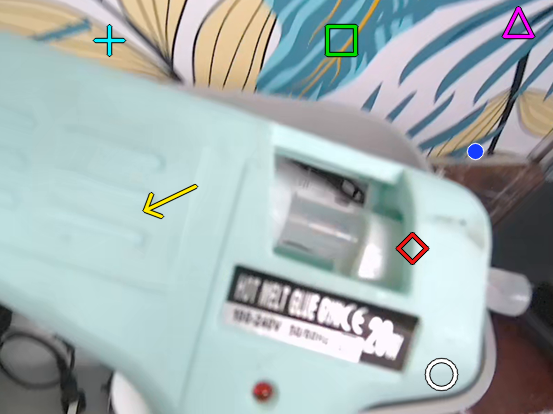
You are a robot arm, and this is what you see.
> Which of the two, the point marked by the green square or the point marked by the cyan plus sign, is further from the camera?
The point marked by the green square is farther.
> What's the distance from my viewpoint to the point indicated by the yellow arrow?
Close to 0.067 m.
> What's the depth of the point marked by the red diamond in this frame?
It's roughly 0.072 m from the lens.
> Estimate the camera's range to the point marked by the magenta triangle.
Somewhere near 0.587 m.
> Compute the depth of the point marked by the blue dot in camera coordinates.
Roughly 0.760 m.
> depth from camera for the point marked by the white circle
It's roughly 0.071 m from the lens.
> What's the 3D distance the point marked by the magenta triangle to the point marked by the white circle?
It comes to 0.613 m.
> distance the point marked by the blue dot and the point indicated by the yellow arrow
It comes to 0.766 m.
